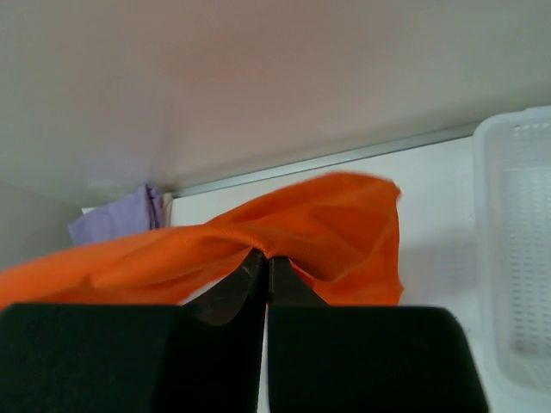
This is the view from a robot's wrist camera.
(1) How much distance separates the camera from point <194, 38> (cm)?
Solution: 38.5 cm
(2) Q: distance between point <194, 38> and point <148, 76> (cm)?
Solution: 9.5 cm
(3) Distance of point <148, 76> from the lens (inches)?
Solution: 17.3 in
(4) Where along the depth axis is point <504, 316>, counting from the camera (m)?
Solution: 0.454 m
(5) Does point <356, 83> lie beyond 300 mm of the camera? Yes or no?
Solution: Yes
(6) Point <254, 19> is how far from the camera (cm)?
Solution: 36.3 cm
